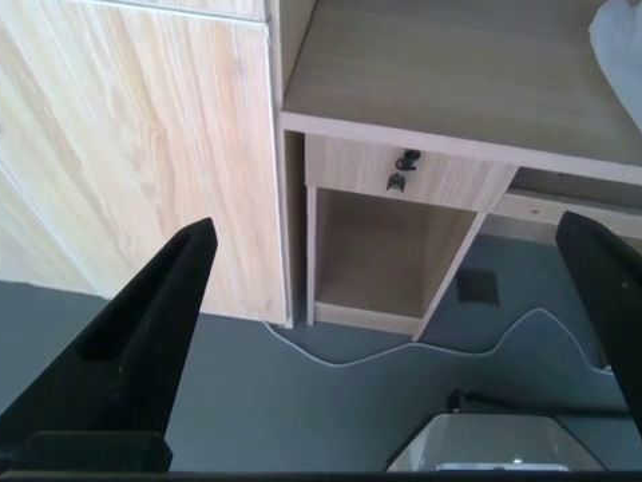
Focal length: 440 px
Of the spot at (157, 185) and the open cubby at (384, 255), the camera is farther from the open cubby at (384, 255).
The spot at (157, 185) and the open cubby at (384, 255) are 616 millimetres apart.
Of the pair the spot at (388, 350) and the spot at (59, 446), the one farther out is the spot at (388, 350).
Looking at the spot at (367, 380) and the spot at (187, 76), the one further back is the spot at (367, 380).
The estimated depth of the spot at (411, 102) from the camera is 596 millimetres.
